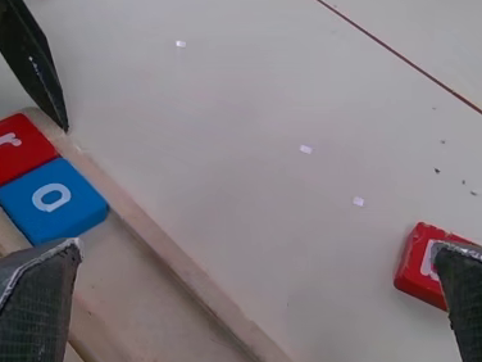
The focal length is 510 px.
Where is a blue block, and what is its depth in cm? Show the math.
Location: (53, 204)
Edge pixels: (16, 224), (89, 183)
Size in pixels = sqrt((89 - 16)**2 + (224 - 183)**2) = 84 px
Actual size ~ 3.2 cm
Depth = focal length * actual size / size in pixels = 510 * 3.2 / 84 = 19.4 cm
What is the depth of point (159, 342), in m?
0.170
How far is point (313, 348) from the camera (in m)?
0.174
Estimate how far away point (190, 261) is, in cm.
18.9
